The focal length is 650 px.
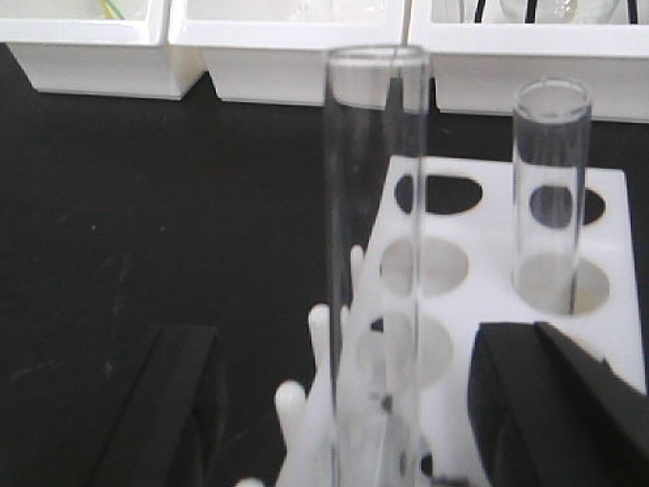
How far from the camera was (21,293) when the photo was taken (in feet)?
1.09

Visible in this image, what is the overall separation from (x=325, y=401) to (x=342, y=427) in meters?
0.02

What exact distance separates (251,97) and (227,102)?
2.1 cm

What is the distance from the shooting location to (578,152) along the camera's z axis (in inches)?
5.27

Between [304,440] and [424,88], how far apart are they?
76mm

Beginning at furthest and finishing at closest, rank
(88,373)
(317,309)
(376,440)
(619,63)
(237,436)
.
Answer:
(619,63) > (88,373) > (237,436) > (317,309) > (376,440)

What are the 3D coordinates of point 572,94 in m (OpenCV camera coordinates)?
(0.051, -0.031, 0.131)

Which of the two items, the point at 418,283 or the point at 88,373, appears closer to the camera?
the point at 418,283

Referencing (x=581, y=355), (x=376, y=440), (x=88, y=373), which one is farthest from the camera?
(x=88, y=373)

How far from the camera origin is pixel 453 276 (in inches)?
6.70

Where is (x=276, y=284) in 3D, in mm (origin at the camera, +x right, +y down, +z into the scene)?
(-23, 20, 313)

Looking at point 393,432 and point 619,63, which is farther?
point 619,63

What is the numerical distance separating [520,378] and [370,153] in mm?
41

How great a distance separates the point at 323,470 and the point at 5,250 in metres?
0.29

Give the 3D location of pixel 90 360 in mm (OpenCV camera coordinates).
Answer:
(-102, 51, 293)

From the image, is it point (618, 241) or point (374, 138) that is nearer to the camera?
point (374, 138)

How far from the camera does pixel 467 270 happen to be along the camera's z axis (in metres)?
0.17

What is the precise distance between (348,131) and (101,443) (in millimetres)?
55

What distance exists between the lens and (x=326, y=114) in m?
0.10

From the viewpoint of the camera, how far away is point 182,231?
353mm

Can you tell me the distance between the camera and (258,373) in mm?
275

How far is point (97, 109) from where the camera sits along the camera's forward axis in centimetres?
47.6

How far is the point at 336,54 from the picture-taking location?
0.10 meters
